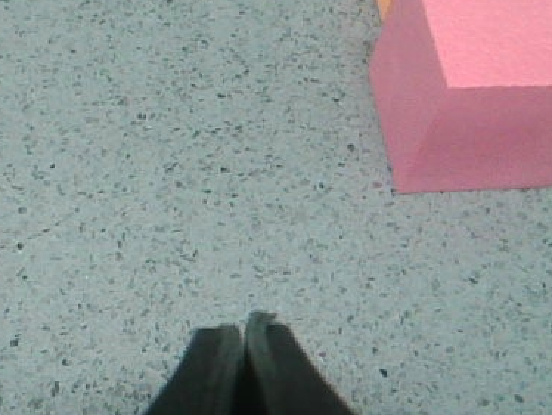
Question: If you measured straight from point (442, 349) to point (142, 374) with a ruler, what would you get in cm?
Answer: About 9.5 centimeters.

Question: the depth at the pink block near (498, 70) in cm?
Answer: About 21.9 centimeters.

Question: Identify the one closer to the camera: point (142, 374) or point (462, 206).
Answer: Point (142, 374).

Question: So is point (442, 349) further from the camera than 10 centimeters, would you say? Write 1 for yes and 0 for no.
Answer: 1

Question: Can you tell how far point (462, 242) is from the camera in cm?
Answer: About 25.6 centimeters.

